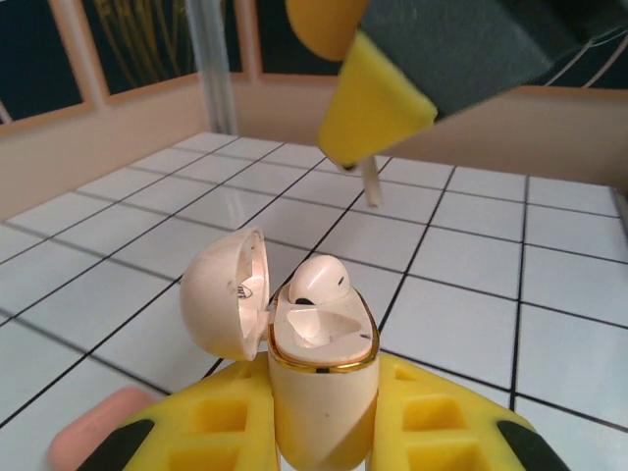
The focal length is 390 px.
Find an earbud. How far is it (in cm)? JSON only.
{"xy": [319, 282], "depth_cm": 9.5}
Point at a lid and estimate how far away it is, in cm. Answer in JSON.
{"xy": [223, 299], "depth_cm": 6.6}
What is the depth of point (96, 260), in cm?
41.3
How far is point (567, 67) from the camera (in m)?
0.526
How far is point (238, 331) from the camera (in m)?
0.066
